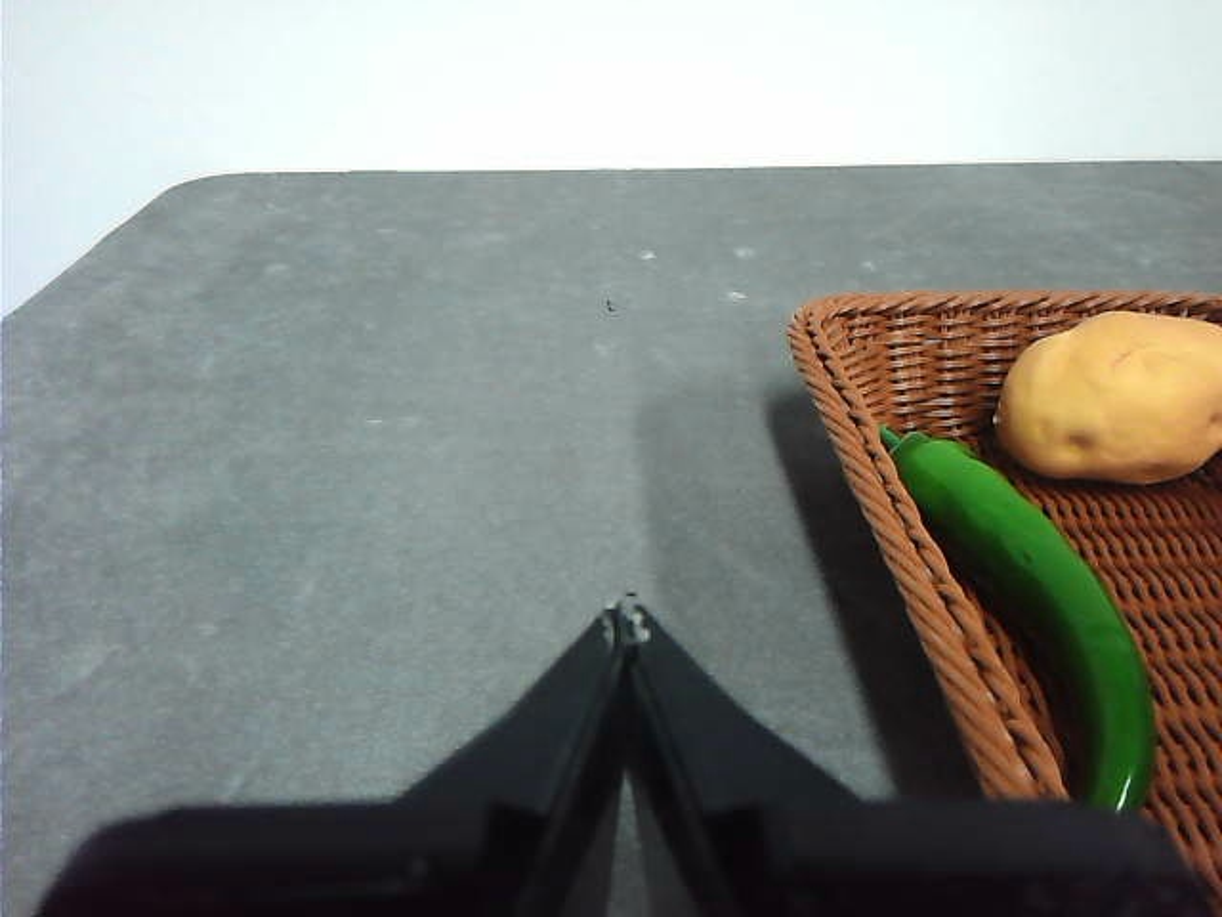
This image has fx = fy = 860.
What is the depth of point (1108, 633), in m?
0.240
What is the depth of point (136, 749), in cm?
25.0
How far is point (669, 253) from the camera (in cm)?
57.0
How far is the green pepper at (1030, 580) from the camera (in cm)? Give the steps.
Physical size: about 12.6 cm
Opposite edges: (953, 442), (1148, 790)
Size in the image = sqrt((1148 - 953)^2 + (790 - 442)^2) = 399 px
Depth = focal length * physical size / size in the image = 860 * 12.6 / 399 = 27.2 cm
